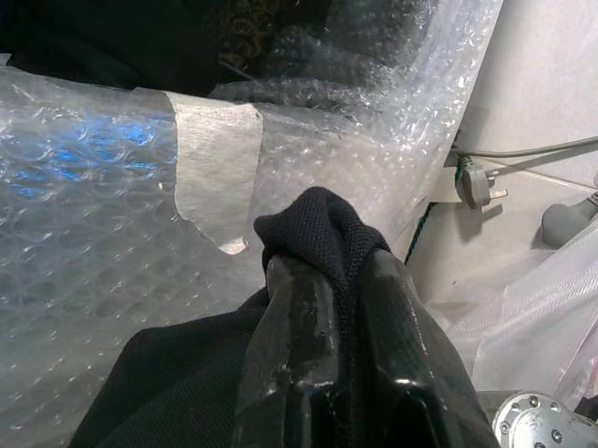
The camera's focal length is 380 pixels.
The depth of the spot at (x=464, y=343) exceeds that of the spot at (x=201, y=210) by 29.8 cm.
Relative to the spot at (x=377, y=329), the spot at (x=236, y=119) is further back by 7.1 cm.
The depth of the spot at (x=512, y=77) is 42.8 cm.
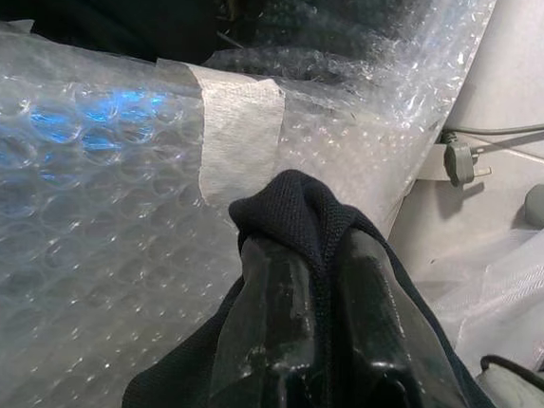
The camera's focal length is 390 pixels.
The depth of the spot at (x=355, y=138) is 18.9 cm.
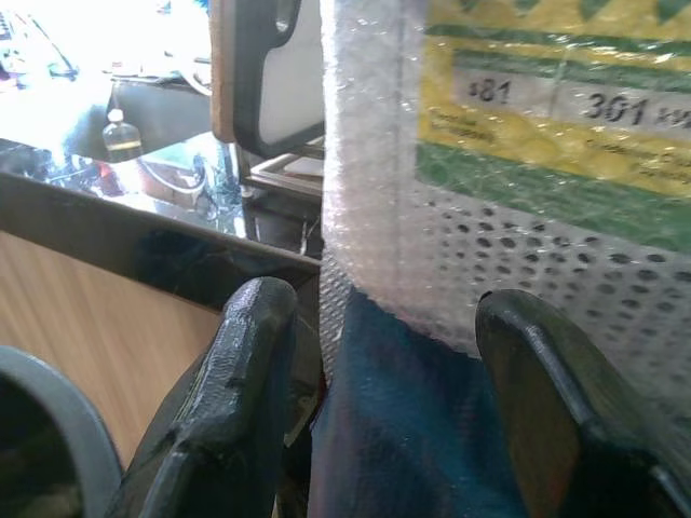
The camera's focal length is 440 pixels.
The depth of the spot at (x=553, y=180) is 10.6 cm.
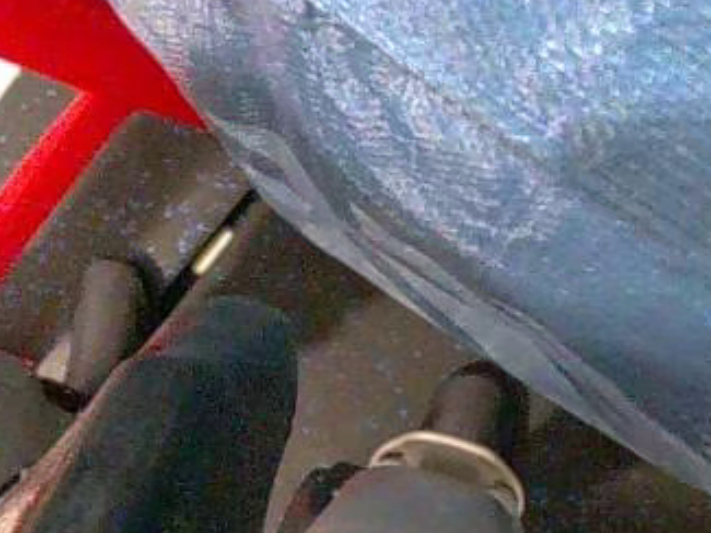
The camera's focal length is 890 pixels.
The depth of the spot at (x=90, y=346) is 71.9 cm.
